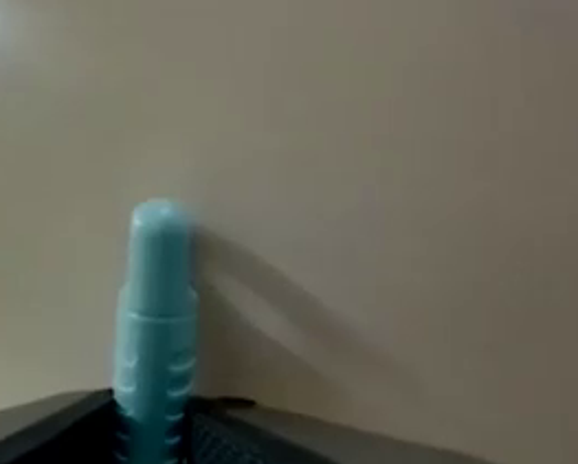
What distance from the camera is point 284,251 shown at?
0.111m

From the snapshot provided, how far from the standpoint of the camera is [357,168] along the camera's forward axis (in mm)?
116

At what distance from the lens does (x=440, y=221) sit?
12.2cm

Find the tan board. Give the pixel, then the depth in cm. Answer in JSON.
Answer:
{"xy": [392, 47], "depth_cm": 12.1}

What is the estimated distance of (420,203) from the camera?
4.78 inches

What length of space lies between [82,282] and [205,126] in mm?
70

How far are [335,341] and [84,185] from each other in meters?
0.102

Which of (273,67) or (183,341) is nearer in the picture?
(183,341)

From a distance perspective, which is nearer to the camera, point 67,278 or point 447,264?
point 67,278

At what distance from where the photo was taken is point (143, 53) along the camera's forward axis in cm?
10.5

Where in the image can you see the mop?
[152,273]

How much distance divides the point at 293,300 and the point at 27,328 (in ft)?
0.319

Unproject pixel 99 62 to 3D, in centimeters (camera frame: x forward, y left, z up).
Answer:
(10.1, 6.5, 6.5)

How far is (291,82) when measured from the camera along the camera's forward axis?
0.374 feet

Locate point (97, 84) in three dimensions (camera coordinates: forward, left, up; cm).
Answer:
(10.1, 6.6, 5.6)

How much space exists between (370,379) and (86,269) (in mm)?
106

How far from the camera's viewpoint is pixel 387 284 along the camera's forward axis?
0.387 ft

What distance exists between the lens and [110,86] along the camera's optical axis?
102 mm
